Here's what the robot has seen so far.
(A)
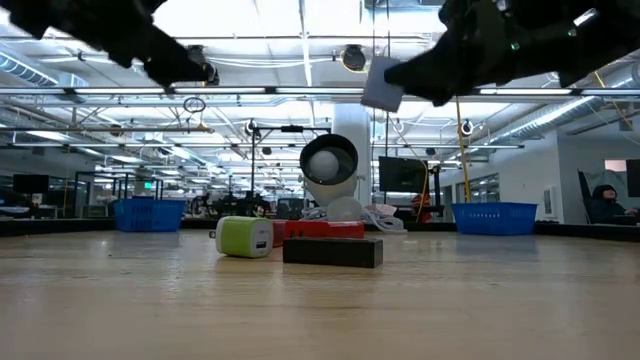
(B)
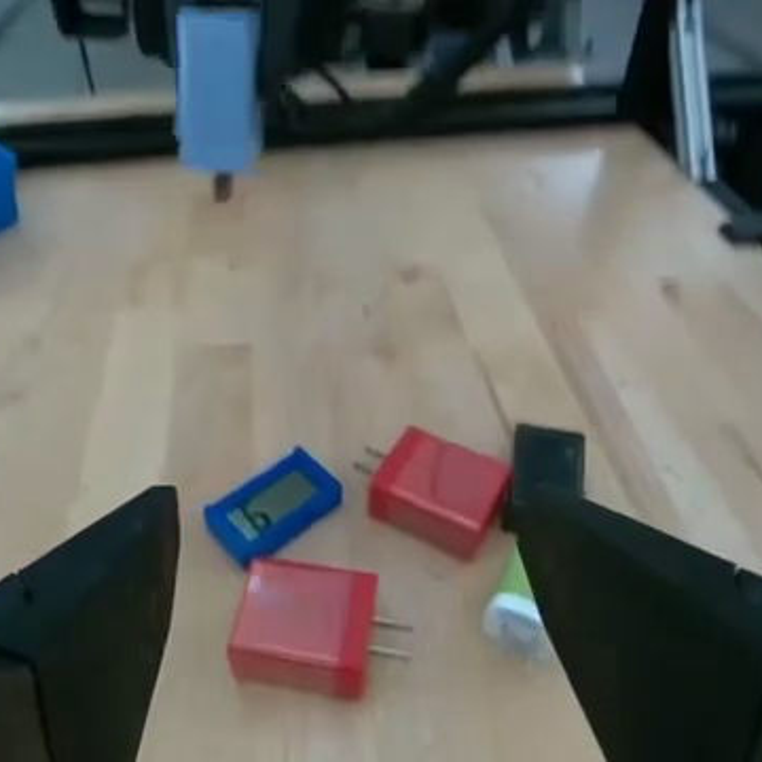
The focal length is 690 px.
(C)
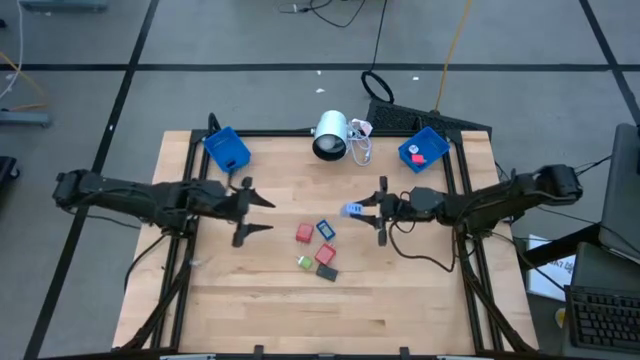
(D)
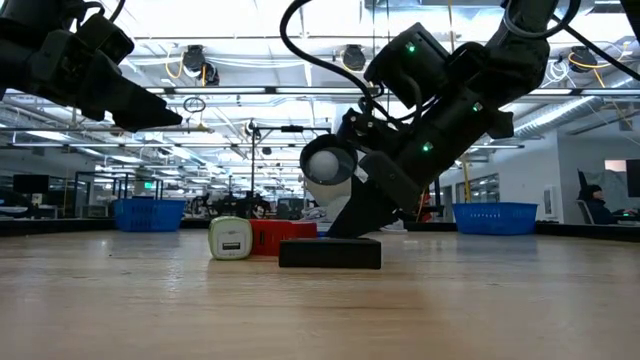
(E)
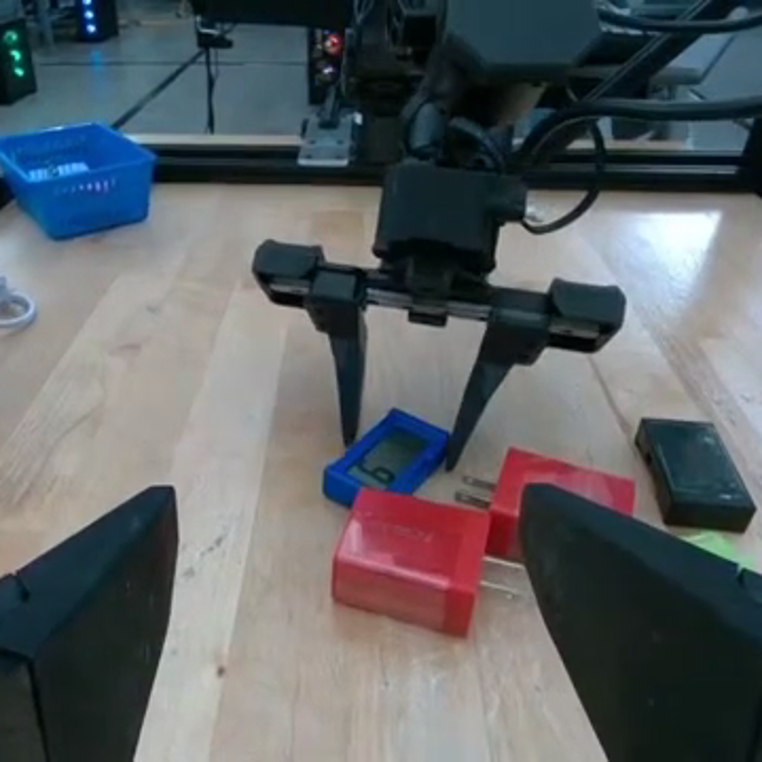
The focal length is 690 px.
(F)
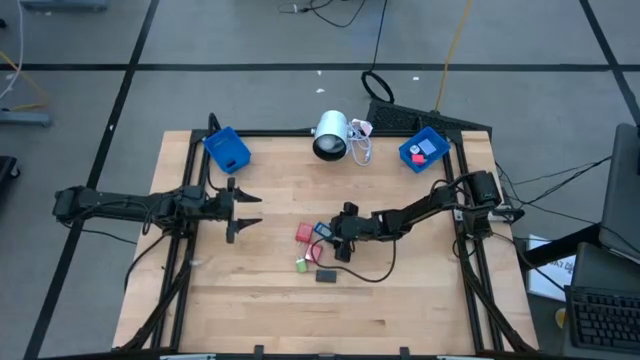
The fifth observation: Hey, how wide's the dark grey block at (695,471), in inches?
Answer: 1.6 in
